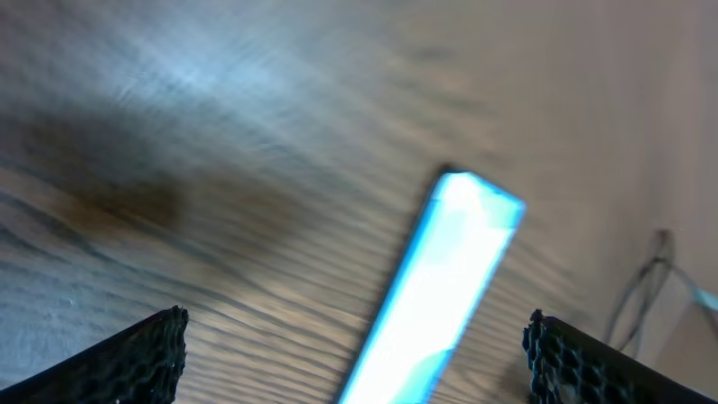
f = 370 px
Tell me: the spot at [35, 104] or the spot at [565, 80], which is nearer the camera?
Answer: Closer: the spot at [35, 104]
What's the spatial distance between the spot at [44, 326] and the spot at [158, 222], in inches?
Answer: Roughly 1.6 inches in a straight line.
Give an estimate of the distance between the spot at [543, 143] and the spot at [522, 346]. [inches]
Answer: 7.4 inches or so.
